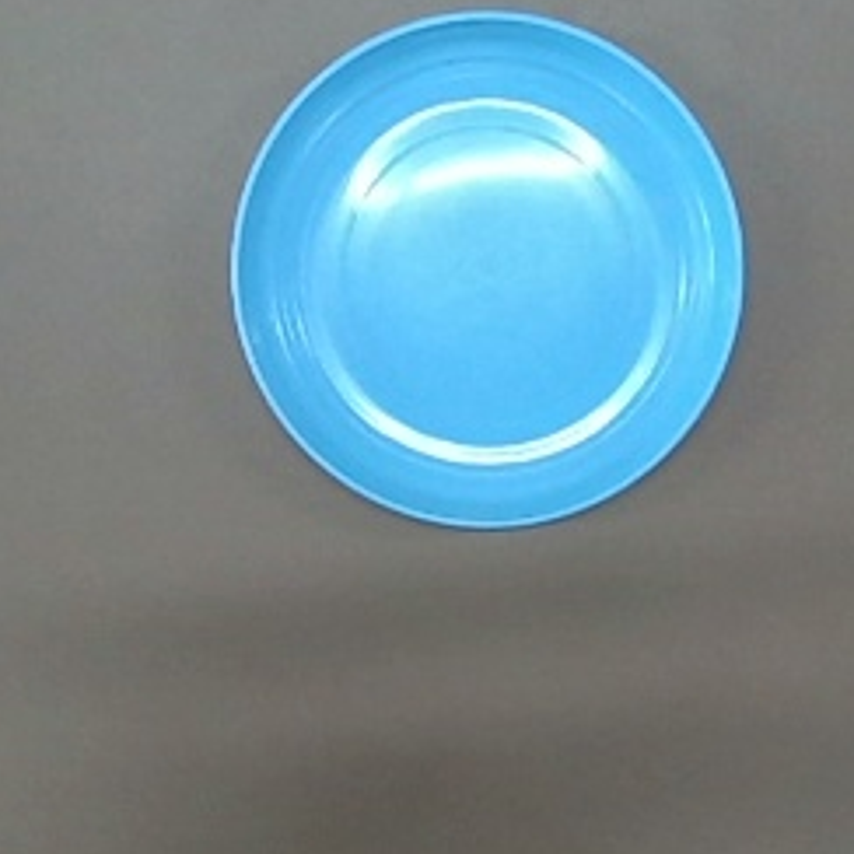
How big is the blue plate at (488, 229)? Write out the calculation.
Real span ≈ 19.7 cm
Edge pixels: (486, 15), (486, 526)
Apparent span = 526 - 15 = 511 px
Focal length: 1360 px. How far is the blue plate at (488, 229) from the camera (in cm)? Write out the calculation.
Depth = focal length * real span / apparent span = 1360 * 19.7 / 511 = 52.4 cm
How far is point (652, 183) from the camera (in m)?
0.533
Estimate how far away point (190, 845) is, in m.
0.583
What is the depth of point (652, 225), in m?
0.538
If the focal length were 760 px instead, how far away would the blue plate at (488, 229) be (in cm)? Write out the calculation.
Depth = focal length * real span / apparent span = 760 * 19.7 / 511 = 29.3 cm
